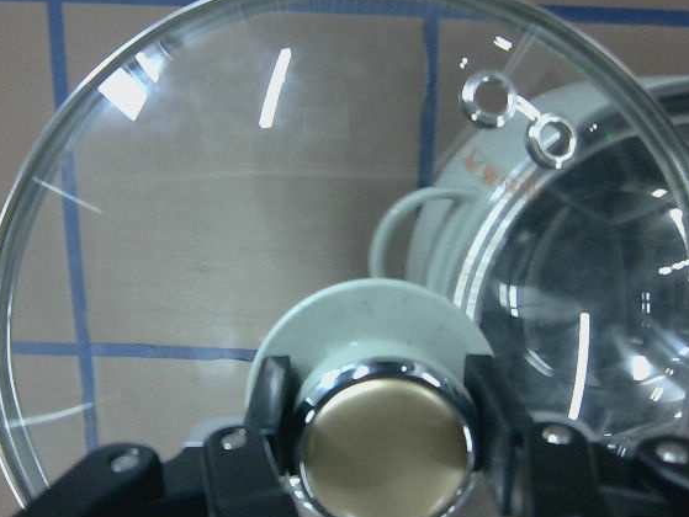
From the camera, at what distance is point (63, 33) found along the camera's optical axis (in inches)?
14.75

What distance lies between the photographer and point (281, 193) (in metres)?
0.41

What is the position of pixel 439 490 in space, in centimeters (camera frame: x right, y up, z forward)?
(2.2, -5.4, 13.5)

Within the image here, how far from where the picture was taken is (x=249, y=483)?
93mm

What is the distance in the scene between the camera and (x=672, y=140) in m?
0.20

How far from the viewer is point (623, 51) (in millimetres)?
378

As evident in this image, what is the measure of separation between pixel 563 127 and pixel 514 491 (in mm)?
134

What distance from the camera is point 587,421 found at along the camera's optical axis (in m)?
0.23

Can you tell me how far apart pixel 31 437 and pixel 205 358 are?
232 mm

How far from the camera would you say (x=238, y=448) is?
0.11 metres

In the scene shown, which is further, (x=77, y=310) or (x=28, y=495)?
(x=77, y=310)

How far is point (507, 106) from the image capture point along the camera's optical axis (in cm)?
20.3

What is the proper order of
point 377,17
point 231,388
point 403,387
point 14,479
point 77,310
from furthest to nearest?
point 231,388, point 77,310, point 377,17, point 14,479, point 403,387

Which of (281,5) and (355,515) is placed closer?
(355,515)

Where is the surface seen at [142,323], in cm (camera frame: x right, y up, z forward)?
(-15.0, -4.8, 42.7)

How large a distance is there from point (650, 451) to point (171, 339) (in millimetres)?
381

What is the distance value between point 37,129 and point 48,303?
0.391 feet

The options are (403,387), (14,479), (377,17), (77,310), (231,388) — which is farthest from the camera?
(231,388)

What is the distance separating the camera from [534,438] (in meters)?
0.11

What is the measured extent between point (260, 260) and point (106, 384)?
5.77 inches

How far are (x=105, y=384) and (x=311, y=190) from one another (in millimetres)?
209

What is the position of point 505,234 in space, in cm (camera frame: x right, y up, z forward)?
(6.0, 0.9, 21.4)
